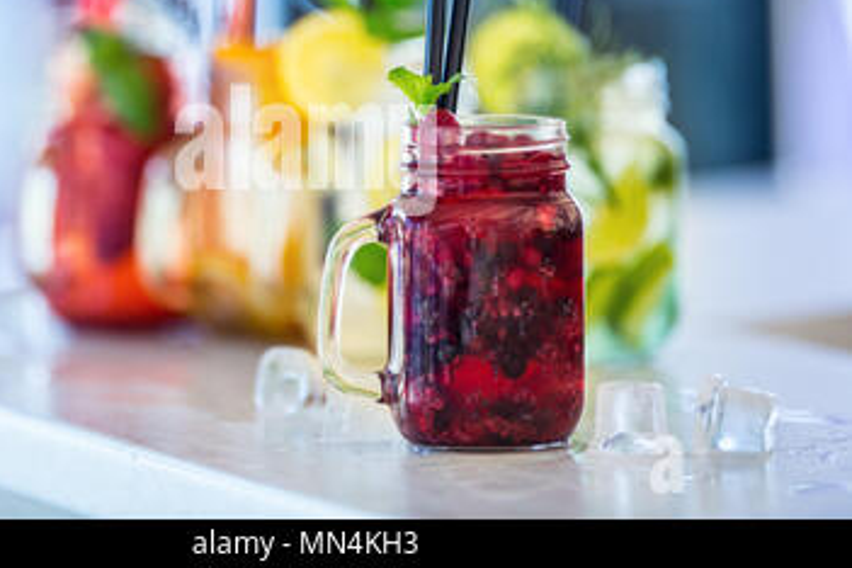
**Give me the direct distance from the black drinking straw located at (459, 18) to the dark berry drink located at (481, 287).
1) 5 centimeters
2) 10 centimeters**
2

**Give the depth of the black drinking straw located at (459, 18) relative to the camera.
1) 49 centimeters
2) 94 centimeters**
2

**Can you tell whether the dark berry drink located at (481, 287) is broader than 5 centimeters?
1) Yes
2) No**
1

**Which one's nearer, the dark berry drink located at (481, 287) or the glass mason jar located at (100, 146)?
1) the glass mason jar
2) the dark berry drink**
2

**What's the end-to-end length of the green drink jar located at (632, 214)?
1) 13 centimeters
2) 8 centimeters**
1

